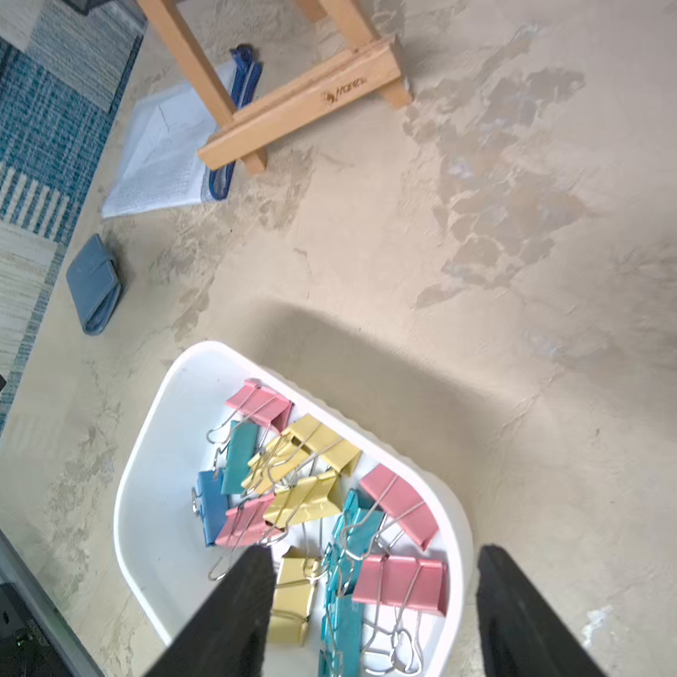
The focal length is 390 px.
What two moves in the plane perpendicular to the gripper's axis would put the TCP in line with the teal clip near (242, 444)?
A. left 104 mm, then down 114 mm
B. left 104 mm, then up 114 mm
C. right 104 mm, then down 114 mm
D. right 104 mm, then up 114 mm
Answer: A.
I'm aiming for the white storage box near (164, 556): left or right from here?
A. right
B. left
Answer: B.
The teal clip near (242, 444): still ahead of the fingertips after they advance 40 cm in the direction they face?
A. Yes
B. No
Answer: B.
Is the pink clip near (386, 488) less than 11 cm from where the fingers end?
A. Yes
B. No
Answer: B.
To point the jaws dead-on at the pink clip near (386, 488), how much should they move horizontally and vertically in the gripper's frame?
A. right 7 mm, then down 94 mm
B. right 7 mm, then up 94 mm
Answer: A.
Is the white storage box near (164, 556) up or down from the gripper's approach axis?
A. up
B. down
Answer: B.
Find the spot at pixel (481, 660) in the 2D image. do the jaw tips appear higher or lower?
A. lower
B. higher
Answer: B.
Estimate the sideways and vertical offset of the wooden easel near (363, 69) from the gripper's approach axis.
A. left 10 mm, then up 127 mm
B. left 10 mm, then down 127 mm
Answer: A.
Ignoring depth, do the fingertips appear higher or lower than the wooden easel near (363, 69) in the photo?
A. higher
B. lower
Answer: B.
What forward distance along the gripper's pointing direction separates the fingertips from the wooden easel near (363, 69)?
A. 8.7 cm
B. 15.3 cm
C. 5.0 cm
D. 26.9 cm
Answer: D.
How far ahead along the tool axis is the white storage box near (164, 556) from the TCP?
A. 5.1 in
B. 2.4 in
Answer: A.
